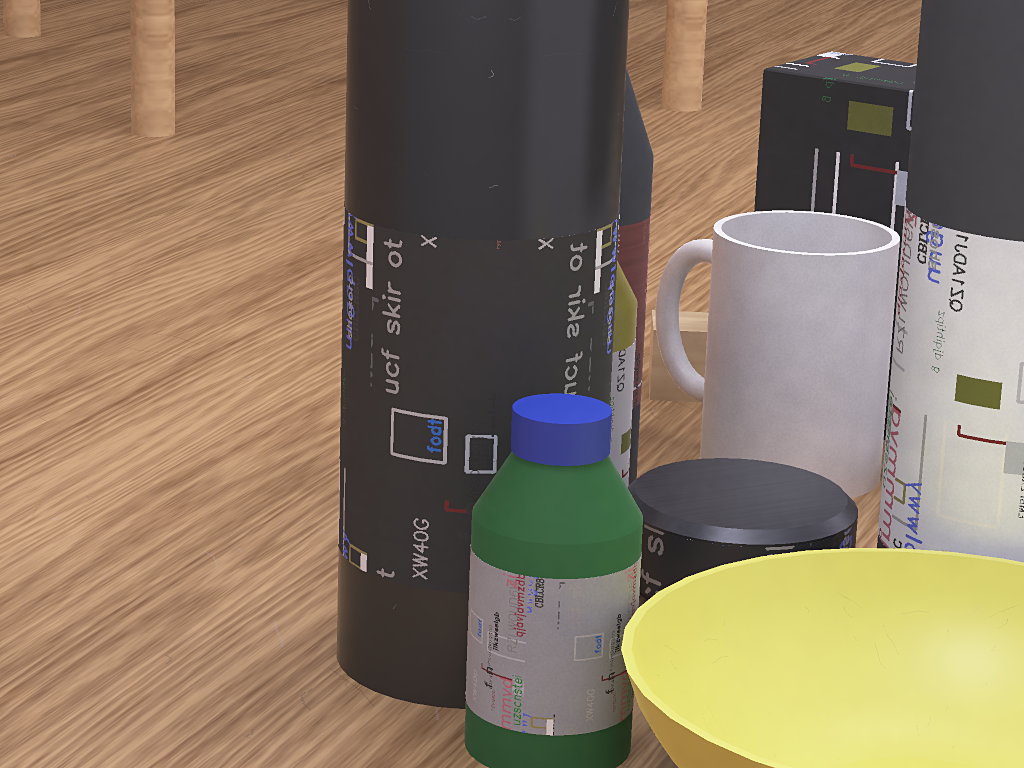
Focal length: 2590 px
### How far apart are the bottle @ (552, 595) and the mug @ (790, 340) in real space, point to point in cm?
Somewhere around 27.8 centimeters.

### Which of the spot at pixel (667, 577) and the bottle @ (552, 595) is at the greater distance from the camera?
Looks like the spot at pixel (667, 577).

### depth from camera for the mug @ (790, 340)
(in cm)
Approximately 101.4 centimeters.

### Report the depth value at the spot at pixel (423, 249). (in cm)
That's 79.1 centimeters.

